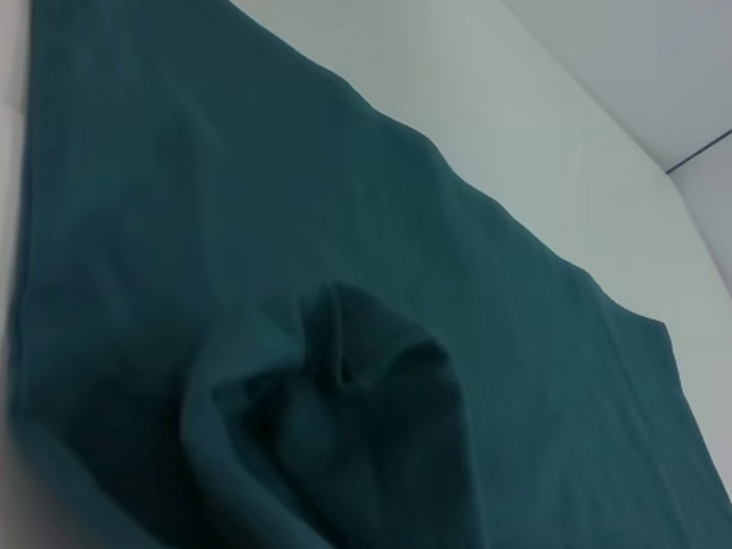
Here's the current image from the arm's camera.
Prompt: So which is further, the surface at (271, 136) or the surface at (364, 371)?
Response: the surface at (271, 136)

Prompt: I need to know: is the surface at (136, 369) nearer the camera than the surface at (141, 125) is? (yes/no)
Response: yes

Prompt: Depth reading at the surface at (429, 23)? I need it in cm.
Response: 71.3 centimetres

